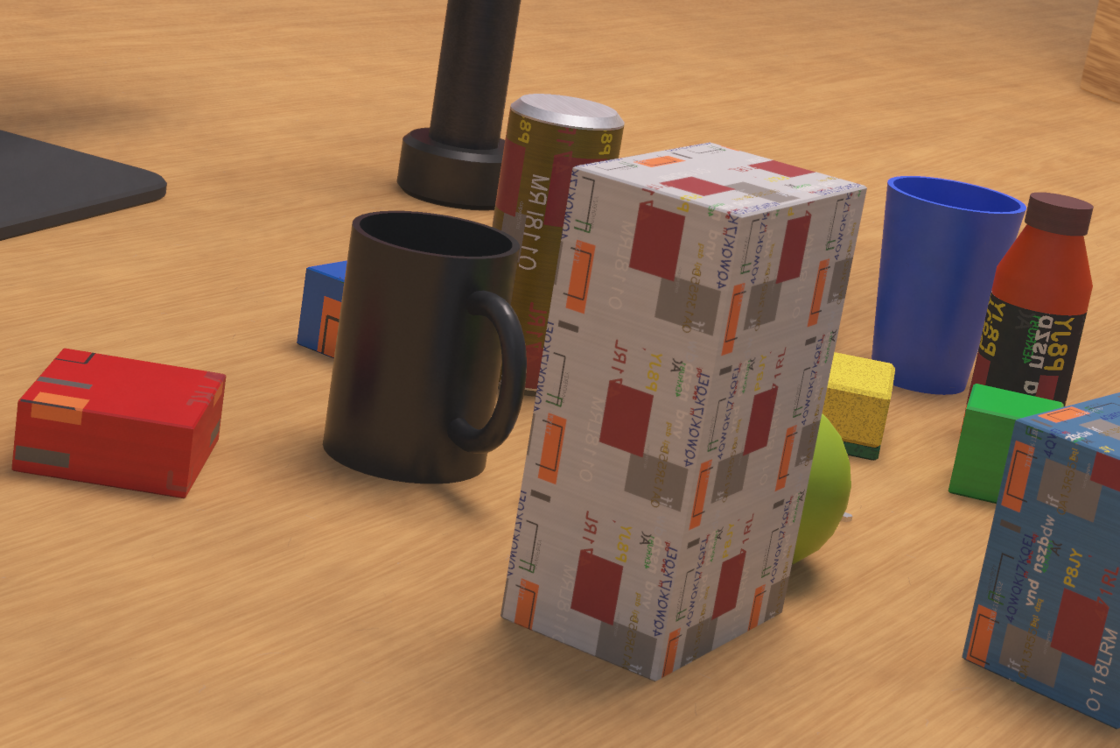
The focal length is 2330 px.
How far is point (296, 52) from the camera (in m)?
1.826
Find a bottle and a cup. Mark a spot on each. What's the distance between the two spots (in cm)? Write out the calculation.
Bottle: at (1039, 302), depth ≈ 109.2 cm
Cup: at (938, 278), depth ≈ 117.1 cm
Offset across the image ≈ 3.7 cm
Depth offset = 117.1 - 109.2 = 7.9 cm
Straight-line distance = √(offset across the image² + depth offset²) = √(3.7² + 7.9²) = 8.7 cm
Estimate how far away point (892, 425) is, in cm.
113.4
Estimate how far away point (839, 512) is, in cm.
90.5
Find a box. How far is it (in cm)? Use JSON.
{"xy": [119, 423], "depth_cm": 89.0}
